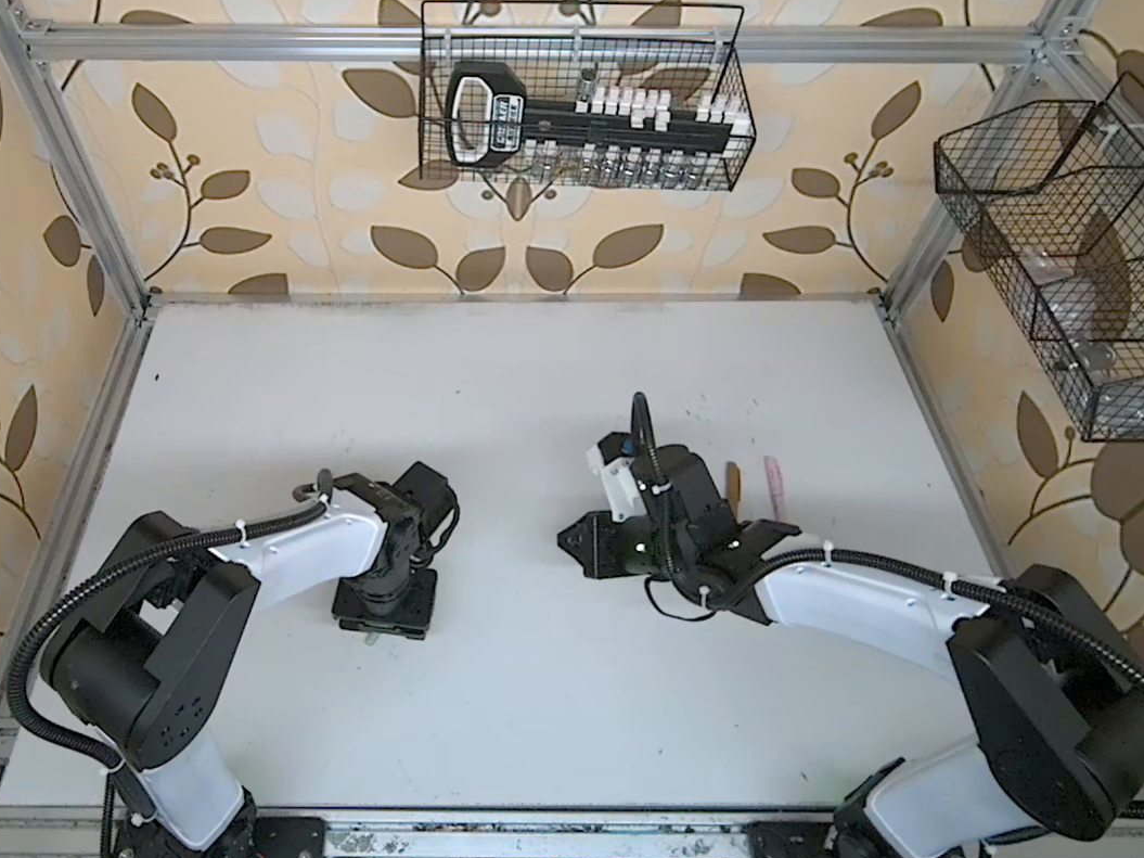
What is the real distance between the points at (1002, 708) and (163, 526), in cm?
50.7
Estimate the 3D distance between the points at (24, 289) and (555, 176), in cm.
66.1
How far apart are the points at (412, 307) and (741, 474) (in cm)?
53.0
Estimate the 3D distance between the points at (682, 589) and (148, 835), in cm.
55.5
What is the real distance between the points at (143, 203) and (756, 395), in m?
0.902
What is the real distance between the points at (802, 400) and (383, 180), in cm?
65.3
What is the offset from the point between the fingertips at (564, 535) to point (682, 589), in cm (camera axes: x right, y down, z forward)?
7.7, 0.7, -20.5
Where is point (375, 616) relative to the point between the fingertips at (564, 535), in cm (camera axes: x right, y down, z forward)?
-20.2, 6.4, -9.1
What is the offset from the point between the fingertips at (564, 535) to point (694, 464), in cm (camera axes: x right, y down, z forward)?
9.0, -10.0, -19.6
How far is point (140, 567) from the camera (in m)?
0.457
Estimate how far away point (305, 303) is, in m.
1.219
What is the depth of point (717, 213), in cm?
114.0
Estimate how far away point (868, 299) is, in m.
1.225
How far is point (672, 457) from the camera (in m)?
0.731
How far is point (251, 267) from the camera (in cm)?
121.2
